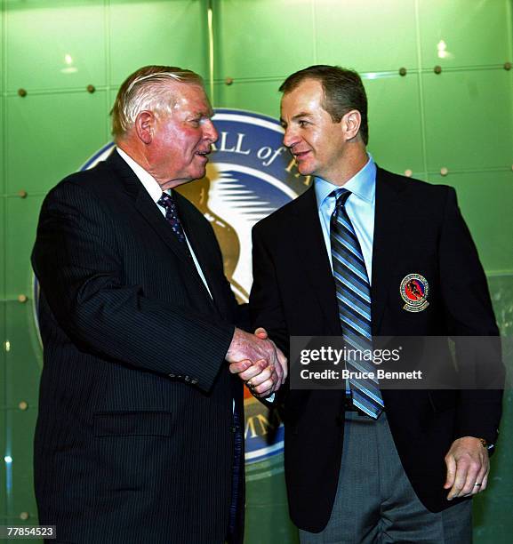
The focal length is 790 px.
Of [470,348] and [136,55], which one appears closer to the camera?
[470,348]

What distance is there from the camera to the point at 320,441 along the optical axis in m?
1.84

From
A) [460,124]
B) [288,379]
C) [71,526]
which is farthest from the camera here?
[460,124]

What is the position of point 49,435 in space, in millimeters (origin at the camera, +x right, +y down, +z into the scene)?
(-457, 360, 1741)

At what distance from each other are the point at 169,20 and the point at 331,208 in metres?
1.28

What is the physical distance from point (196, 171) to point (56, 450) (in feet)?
2.83

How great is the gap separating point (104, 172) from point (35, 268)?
1.02 ft

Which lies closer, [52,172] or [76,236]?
[76,236]

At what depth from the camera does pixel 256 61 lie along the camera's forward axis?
292 cm

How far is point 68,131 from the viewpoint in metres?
2.96

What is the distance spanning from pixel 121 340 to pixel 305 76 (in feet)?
3.35

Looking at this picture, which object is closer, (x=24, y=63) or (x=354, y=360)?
(x=354, y=360)

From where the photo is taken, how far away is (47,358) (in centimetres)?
183

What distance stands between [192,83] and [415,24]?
1106mm

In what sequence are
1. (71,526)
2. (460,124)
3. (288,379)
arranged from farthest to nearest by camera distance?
1. (460,124)
2. (288,379)
3. (71,526)

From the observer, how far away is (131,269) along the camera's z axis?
178 cm

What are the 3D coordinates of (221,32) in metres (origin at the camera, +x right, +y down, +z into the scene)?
(-0.13, -0.89, 2.94)

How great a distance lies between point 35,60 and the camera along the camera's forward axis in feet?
9.86

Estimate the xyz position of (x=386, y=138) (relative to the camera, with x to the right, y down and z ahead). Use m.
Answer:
(0.47, -0.48, 2.85)

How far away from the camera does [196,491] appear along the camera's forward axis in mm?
1747

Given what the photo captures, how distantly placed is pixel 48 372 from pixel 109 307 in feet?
0.91

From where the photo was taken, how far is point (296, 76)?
2275mm

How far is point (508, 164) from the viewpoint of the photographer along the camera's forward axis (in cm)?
280
